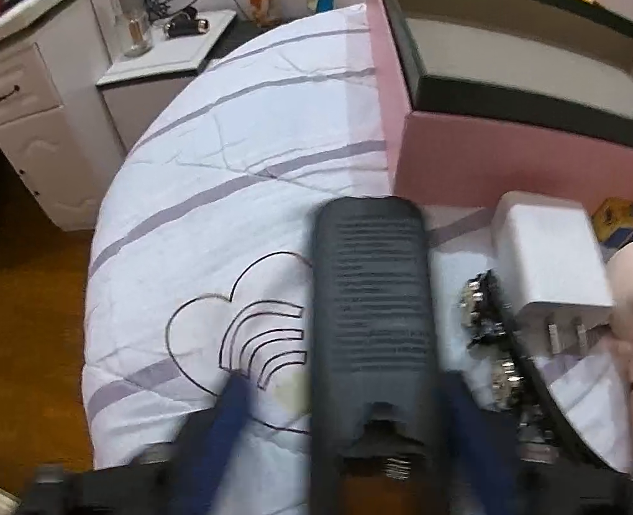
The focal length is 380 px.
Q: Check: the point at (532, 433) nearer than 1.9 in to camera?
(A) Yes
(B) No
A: B
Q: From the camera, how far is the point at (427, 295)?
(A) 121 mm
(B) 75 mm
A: A
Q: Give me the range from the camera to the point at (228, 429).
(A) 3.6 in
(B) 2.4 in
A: A
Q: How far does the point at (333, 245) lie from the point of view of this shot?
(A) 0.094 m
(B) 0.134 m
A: B
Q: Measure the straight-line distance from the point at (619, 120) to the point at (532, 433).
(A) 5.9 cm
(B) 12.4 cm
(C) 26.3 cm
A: B
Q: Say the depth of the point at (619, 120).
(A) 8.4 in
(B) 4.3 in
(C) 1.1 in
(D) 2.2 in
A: B
